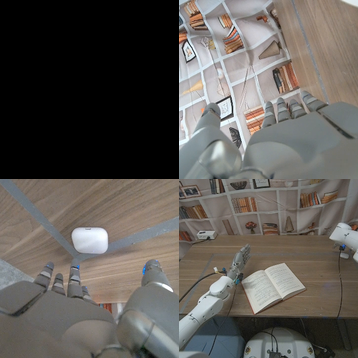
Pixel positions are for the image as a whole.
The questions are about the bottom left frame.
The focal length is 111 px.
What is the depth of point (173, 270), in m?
0.218
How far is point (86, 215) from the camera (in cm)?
16.2
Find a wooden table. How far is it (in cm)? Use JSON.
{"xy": [166, 204], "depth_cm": 13.1}
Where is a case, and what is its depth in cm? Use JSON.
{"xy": [89, 239], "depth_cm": 17.3}
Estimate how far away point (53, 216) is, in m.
0.173
